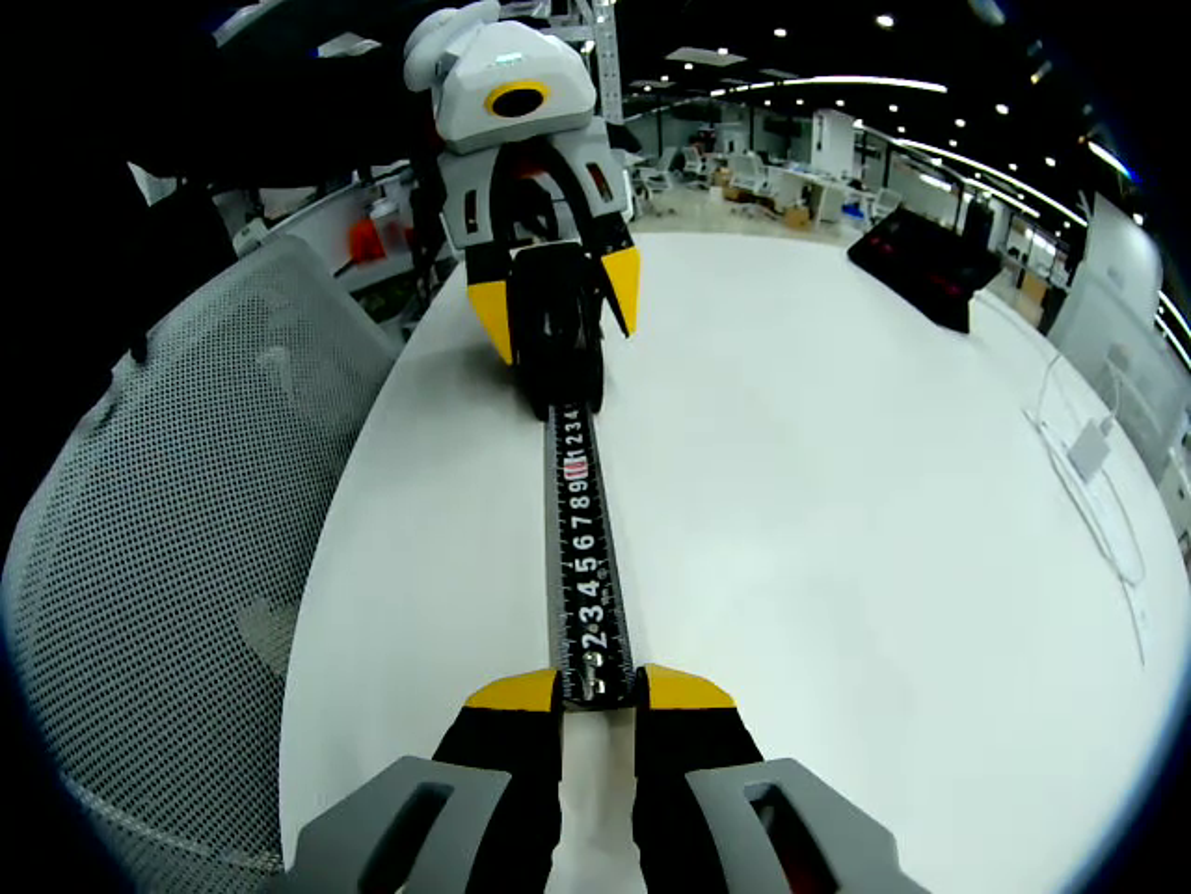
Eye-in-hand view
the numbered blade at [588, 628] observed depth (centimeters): 13
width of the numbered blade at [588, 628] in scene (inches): 1
